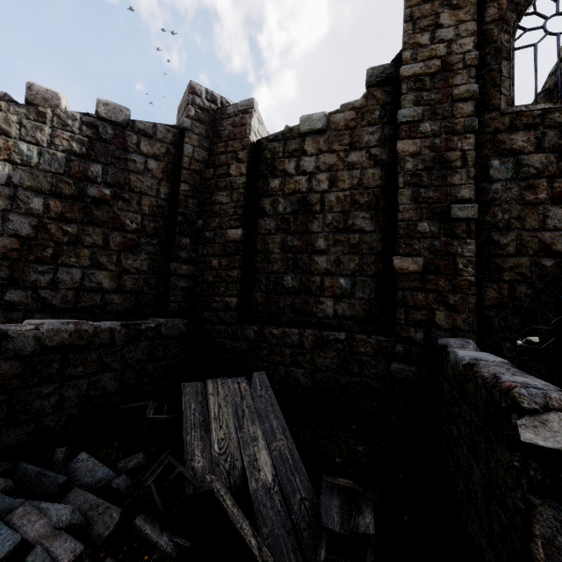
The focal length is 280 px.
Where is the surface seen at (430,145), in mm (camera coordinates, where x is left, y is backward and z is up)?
(-2878, -5402, 2608)

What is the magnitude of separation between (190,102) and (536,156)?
757cm

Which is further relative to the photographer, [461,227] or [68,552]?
[461,227]

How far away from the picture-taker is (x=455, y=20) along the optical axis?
219 inches

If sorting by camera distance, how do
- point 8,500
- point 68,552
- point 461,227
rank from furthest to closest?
point 461,227 → point 8,500 → point 68,552

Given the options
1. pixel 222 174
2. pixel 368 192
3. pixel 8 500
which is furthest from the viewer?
pixel 222 174

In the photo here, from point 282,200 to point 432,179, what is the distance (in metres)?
3.19

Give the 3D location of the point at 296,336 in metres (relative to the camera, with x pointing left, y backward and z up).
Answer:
(-0.33, -6.08, -1.21)

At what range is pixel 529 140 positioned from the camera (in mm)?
5160

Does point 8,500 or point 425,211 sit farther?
point 425,211

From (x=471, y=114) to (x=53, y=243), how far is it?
8.58 m

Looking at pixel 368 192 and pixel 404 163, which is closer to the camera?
pixel 404 163

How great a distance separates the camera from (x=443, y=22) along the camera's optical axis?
5.63m

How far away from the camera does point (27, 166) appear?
18.3ft

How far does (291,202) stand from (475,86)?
13.3ft

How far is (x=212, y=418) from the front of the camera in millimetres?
4215

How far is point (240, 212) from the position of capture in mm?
6836

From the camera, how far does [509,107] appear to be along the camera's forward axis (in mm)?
5379

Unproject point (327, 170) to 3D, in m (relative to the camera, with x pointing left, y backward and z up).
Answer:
(-1.06, -6.44, 2.53)

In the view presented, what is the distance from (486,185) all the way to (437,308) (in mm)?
2528

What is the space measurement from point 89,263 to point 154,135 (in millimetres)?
3471

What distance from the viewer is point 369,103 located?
20.7ft

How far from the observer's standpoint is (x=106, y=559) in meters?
2.47
